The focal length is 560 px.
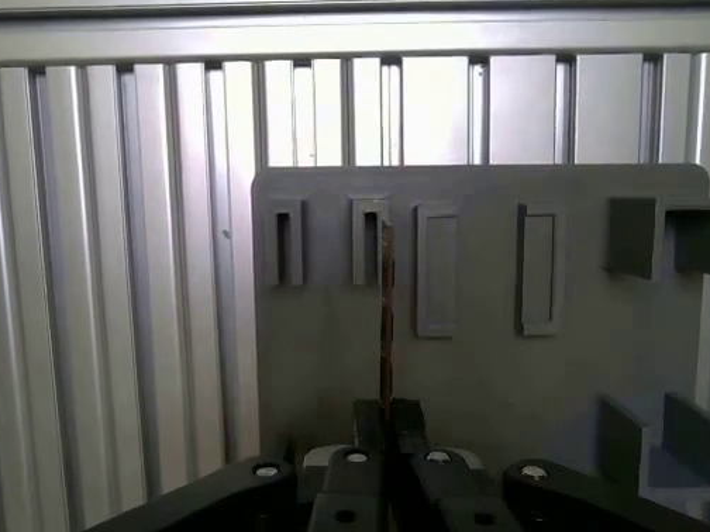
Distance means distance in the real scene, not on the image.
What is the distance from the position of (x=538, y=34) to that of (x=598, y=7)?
0.098 feet

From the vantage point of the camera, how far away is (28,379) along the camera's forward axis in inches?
10.28

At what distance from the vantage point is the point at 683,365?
0.262 meters

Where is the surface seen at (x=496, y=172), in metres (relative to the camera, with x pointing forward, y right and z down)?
(0.246, 0.062, -0.041)

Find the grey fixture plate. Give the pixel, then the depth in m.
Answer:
(481, 375), 0.259 m

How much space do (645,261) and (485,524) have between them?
0.165 m

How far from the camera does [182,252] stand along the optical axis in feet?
0.845

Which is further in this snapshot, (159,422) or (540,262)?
(159,422)

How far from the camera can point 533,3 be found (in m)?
0.249

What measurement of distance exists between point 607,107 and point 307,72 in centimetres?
13.7

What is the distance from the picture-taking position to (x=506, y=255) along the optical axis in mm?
251

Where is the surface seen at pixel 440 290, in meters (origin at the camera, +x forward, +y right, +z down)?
(0.245, 0.037, 0.011)

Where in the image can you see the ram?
(385, 306)

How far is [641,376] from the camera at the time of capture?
26.2cm

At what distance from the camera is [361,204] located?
230mm

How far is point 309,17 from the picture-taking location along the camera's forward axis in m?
0.249

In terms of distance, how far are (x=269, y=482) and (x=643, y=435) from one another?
0.606 ft
